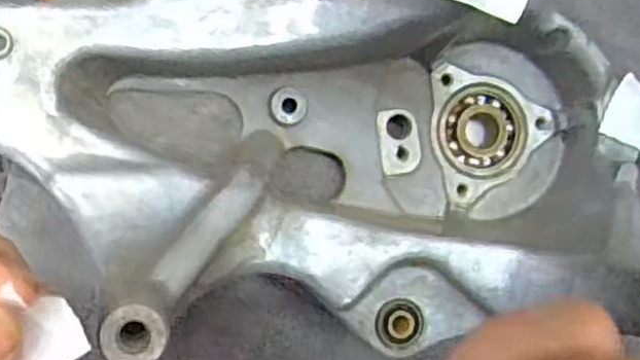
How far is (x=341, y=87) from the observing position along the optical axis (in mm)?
346

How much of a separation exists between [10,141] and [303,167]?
0.142 meters

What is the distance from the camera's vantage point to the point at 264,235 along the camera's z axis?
0.295 meters

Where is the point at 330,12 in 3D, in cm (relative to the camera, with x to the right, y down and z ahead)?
(0.4, -6.9, 29.5)

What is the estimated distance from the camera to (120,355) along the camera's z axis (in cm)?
21.9

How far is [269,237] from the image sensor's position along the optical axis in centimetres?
29.6

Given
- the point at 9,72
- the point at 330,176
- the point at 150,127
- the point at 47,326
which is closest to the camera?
the point at 47,326

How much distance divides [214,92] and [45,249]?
110 millimetres

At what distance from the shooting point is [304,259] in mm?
300

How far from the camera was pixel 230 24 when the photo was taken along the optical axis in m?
0.294

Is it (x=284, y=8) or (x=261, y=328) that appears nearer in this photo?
(x=284, y=8)

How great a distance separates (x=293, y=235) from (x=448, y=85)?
12.2 centimetres

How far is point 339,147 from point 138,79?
101mm

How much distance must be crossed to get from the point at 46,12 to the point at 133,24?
36mm

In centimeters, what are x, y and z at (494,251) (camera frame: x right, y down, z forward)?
(7.3, 3.0, 31.5)

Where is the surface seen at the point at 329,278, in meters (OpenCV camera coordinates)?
(0.003, 0.041, 0.303)

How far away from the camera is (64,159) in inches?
11.07

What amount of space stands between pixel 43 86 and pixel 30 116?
0.044 feet

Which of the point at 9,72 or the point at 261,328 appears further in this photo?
the point at 261,328

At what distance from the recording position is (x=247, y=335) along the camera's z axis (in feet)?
1.156

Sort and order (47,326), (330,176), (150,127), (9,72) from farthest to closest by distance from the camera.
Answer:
(330,176), (150,127), (9,72), (47,326)

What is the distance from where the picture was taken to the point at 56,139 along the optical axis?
28.1 cm

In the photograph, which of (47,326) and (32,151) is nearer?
(47,326)
